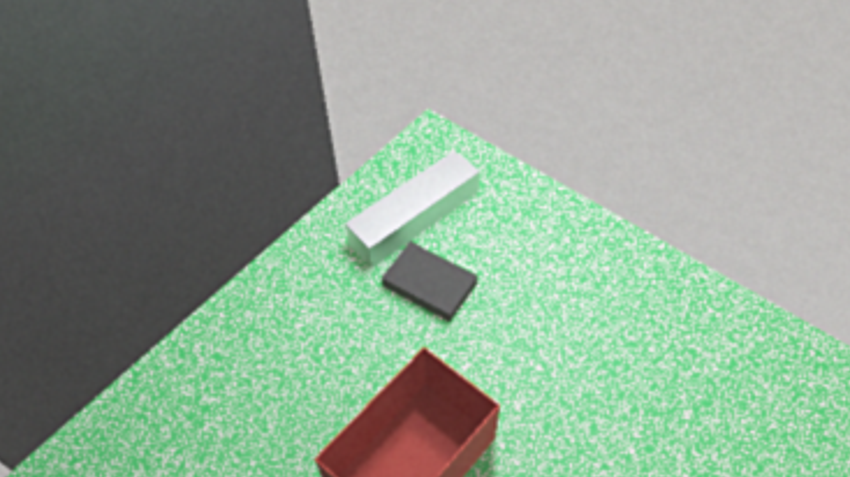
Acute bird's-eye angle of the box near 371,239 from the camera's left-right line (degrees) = 41 deg
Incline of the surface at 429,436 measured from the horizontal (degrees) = 0 deg
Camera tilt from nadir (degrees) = 36 deg
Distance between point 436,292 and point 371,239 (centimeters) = 12 centimetres
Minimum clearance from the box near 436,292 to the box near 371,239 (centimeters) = 1 centimetre
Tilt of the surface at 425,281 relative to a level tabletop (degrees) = 0 deg
